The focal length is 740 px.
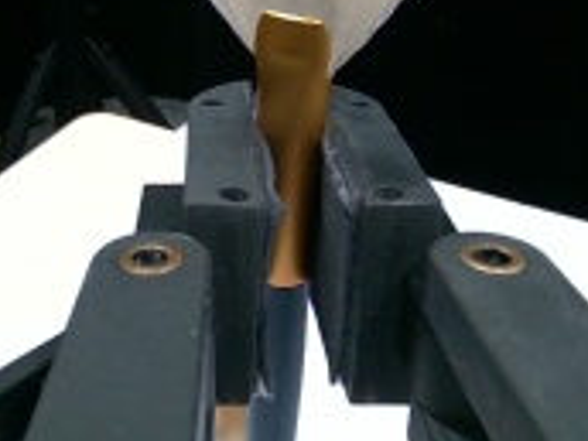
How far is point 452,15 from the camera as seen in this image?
1.130 meters

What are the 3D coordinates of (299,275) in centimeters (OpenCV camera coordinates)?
(0.1, 0.8, 11.0)

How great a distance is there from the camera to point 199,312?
0.223 ft

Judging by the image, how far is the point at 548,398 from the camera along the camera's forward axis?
0.060 metres

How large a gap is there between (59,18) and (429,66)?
2.203 feet

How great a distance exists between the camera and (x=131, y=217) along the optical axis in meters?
0.481

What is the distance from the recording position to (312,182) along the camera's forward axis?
10.4 cm

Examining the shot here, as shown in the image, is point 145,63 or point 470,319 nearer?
point 470,319

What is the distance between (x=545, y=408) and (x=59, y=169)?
0.526 m

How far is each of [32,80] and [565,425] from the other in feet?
4.775

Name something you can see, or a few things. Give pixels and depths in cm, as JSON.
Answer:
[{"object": "upright makeup brush", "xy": [292, 80], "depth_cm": 9.7}]

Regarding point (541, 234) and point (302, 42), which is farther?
point (541, 234)

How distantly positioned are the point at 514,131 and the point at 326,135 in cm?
115.4

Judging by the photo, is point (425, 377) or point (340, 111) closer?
point (425, 377)

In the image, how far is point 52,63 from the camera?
4.539 ft

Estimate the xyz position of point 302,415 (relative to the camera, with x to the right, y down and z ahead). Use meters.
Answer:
(0.003, 0.092, 0.367)

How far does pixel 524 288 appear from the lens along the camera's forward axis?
7.3 centimetres

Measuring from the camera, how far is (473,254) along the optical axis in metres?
0.079
